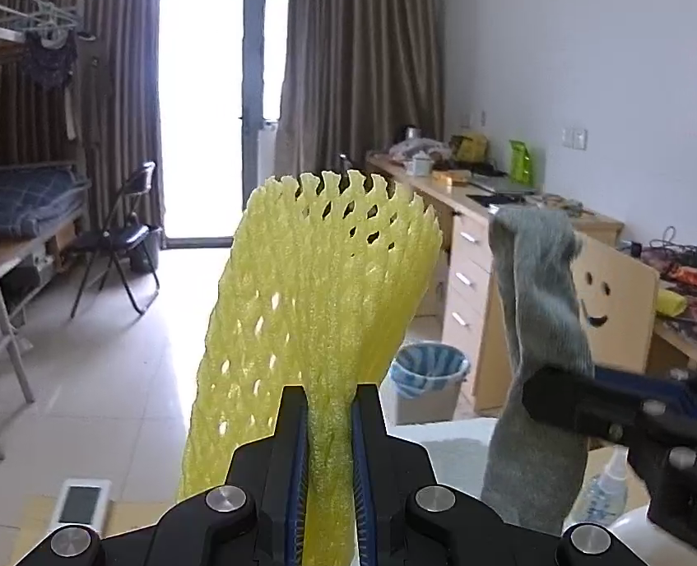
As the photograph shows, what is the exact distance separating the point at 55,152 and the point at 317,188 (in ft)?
12.001

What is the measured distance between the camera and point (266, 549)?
0.072 meters

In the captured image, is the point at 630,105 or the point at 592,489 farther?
the point at 630,105

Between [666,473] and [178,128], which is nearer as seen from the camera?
[666,473]

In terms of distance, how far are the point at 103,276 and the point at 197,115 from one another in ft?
4.362

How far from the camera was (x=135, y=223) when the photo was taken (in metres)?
2.744

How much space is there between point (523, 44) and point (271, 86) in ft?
6.035

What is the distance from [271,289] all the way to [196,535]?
0.074m

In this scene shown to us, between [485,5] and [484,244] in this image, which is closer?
[484,244]

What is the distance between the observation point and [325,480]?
116 mm

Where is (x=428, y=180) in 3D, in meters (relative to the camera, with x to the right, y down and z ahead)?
(0.390, -0.496, 2.416)

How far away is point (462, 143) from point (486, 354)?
56.74 inches

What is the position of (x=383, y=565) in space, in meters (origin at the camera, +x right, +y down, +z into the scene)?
(0.006, 0.042, 0.068)

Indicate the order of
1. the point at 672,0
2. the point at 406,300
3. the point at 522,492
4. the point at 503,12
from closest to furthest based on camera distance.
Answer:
1. the point at 406,300
2. the point at 522,492
3. the point at 672,0
4. the point at 503,12

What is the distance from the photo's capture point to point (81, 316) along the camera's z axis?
2442mm

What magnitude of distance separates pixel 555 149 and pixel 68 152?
9.933 ft

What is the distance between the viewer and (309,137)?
333.7cm

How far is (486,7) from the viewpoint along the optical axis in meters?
2.598

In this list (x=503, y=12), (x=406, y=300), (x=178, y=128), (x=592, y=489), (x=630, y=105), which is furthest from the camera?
(x=178, y=128)

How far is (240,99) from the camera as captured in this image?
339.2cm

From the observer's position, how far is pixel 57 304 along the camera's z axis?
2536mm

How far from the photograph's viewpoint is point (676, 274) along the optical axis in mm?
1084

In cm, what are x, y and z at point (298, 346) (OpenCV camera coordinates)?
(-1.2, 1.5, 12.0)
